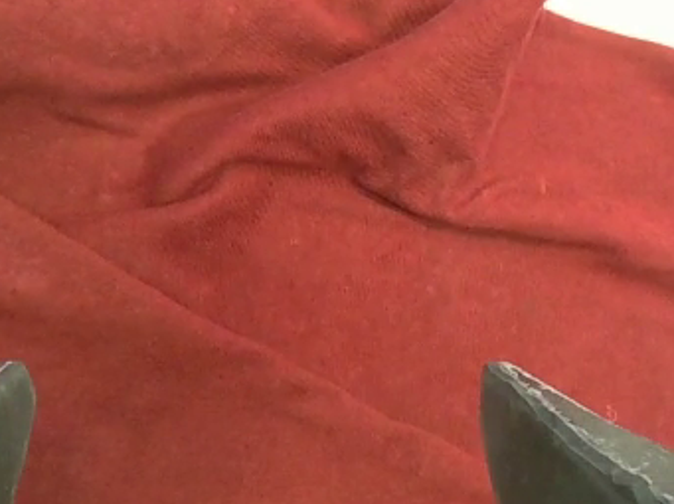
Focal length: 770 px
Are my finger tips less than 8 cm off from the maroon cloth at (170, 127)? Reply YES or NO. NO
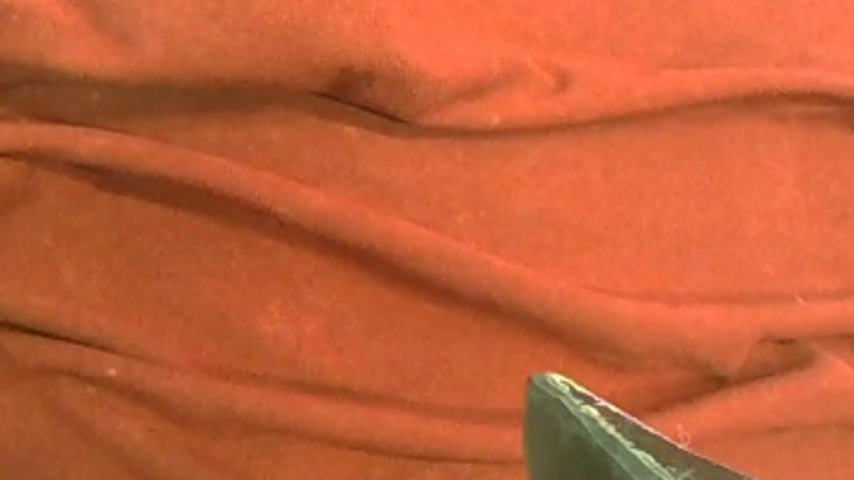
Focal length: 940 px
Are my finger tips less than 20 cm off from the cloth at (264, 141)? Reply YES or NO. YES
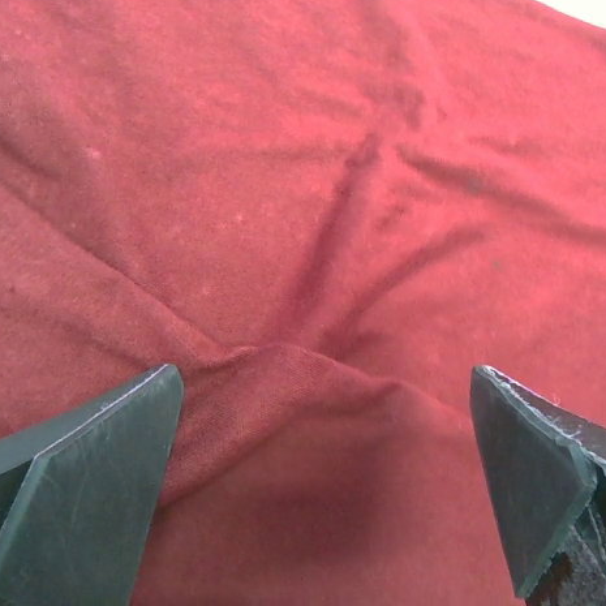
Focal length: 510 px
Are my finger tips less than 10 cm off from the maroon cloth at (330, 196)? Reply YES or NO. YES
